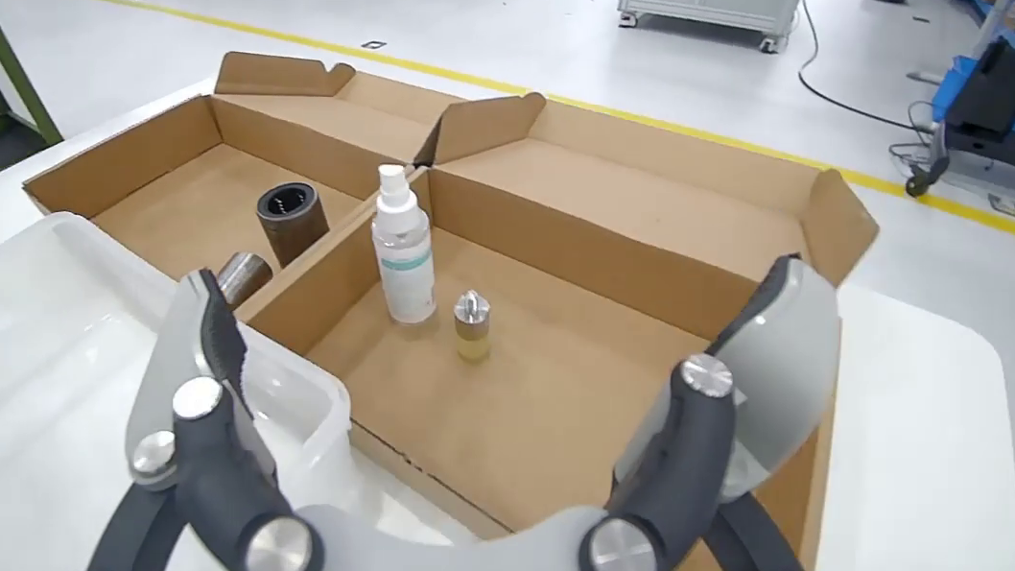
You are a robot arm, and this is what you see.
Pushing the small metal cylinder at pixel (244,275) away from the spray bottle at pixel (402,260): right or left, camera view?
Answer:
left
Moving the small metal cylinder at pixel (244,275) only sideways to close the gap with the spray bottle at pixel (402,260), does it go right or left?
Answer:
right
